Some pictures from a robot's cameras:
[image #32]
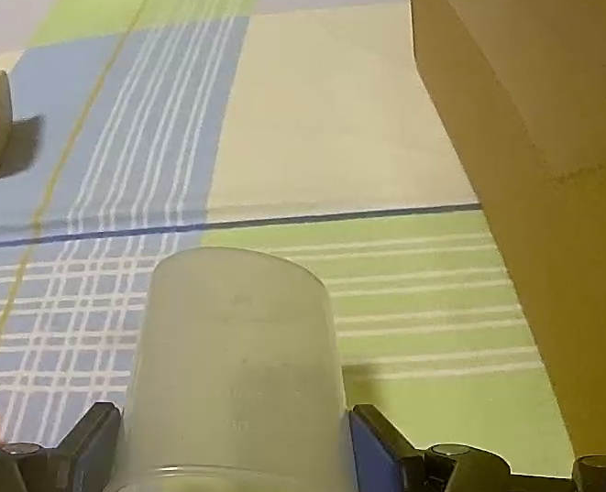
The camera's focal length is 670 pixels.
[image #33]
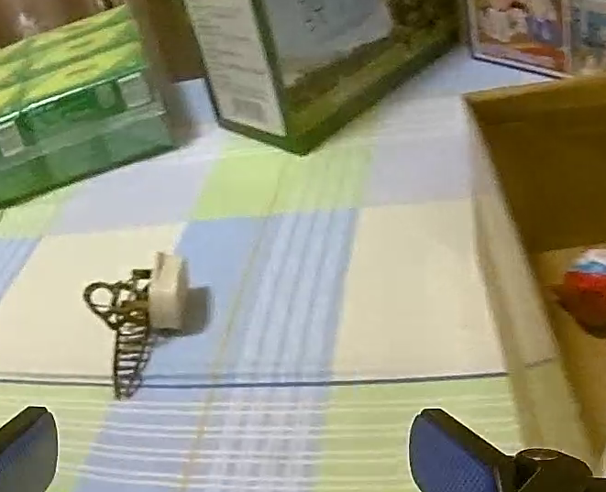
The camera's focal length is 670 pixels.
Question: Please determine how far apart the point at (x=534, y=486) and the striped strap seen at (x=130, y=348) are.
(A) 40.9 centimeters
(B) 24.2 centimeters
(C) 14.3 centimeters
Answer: A

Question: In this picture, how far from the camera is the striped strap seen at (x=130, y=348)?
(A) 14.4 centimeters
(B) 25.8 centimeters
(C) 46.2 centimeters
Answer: C

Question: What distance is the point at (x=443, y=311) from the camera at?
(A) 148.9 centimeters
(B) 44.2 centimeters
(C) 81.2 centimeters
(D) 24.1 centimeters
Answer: B

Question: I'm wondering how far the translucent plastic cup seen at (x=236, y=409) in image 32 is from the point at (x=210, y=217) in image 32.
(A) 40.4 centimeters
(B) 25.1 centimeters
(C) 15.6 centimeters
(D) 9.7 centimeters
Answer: C

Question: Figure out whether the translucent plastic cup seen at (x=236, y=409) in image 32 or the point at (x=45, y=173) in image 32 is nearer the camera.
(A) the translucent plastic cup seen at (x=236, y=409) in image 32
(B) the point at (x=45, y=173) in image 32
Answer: A

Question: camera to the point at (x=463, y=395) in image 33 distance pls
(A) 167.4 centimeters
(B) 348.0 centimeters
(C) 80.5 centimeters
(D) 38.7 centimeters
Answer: D

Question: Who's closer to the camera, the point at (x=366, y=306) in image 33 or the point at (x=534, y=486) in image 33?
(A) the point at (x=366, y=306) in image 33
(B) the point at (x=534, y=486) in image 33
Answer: B

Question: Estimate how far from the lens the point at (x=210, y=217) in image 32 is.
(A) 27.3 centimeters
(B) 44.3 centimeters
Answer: A

